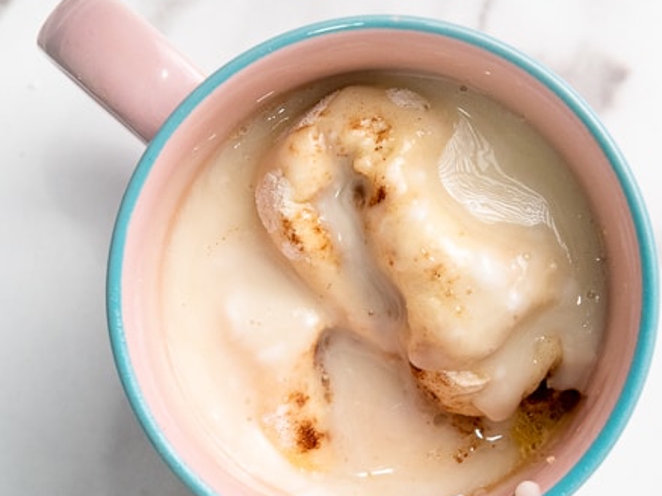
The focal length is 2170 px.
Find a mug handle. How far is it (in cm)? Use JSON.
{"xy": [117, 59], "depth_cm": 35.8}
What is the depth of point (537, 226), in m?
0.375
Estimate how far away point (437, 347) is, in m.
0.364
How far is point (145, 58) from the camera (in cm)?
35.8
